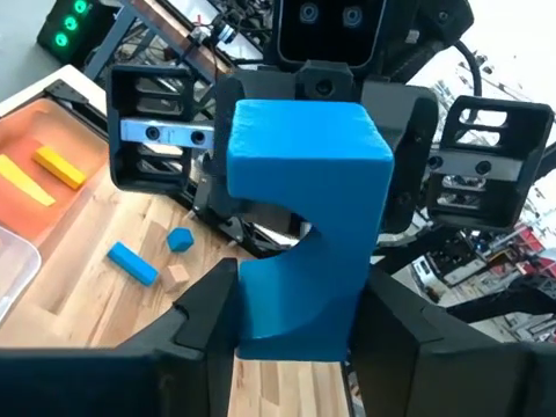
1. Which has the lower depth value, the spot at <80, 126> or the spot at <439, 292>?
the spot at <80, 126>
2. farther from camera: the spot at <323, 365> or the spot at <330, 197>?
the spot at <323, 365>
3. Give me the range from the camera to the spot at <527, 136>.
roughly 7.1 inches
4. Which is farther away in this picture, the spot at <14, 339> or the spot at <528, 28>?
the spot at <528, 28>
5. Distance of the spot at <330, 197> relative to the spot at <323, 365>?
roughly 28.8 inches
